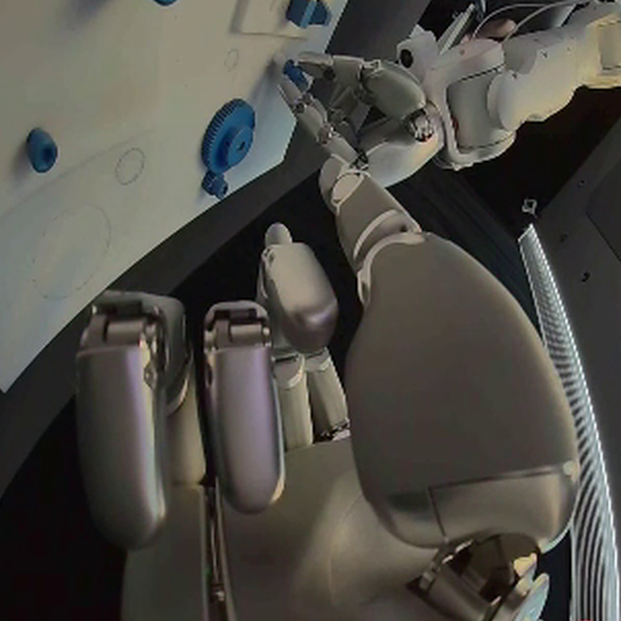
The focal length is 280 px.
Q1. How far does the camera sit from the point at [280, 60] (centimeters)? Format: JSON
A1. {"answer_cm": 23}

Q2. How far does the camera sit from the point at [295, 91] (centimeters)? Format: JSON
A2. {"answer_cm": 24}

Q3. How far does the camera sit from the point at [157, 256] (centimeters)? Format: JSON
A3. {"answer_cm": 26}

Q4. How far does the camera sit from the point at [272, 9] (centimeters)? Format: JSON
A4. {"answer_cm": 16}

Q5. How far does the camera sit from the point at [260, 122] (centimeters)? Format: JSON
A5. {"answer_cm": 28}

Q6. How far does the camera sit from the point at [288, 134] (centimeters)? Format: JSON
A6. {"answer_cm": 36}

